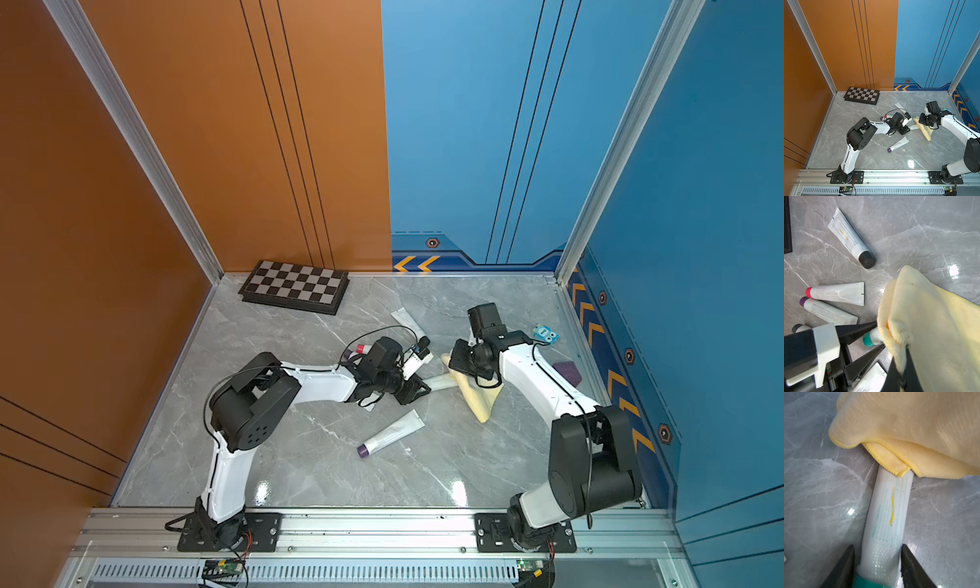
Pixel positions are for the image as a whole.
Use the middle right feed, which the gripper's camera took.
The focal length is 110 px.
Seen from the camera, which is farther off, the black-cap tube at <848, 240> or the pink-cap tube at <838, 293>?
The pink-cap tube.
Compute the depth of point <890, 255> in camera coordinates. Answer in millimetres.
Maybe 222 mm.
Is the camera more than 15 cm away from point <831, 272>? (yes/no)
yes
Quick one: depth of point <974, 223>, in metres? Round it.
0.14 m from the camera.
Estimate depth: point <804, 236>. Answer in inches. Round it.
Roughly 14 in from the viewpoint.
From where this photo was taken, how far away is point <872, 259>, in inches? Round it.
Somewhere near 9 in.
